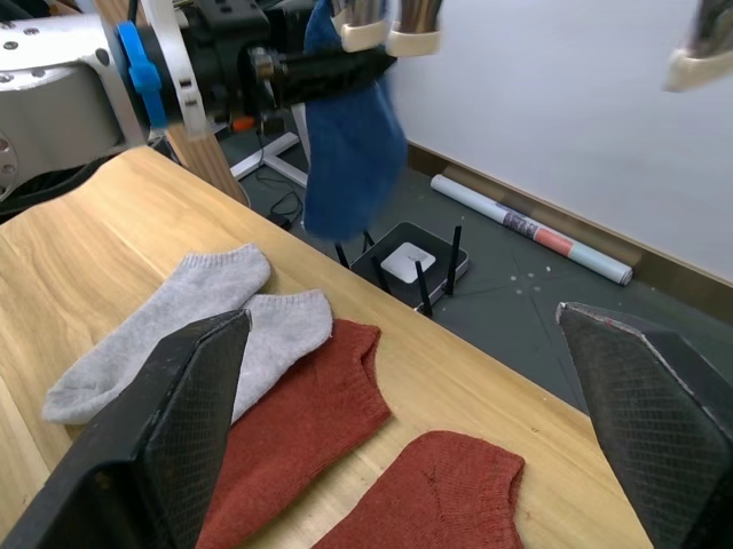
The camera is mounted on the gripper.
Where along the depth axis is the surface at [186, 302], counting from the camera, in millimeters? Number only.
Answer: 359
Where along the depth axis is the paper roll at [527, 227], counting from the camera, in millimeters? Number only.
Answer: 1195
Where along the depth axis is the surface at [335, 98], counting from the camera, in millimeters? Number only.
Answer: 254
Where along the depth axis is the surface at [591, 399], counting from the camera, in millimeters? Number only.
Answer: 90
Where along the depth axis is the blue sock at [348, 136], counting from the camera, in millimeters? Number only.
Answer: 274
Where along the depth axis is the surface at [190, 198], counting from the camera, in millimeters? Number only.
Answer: 476
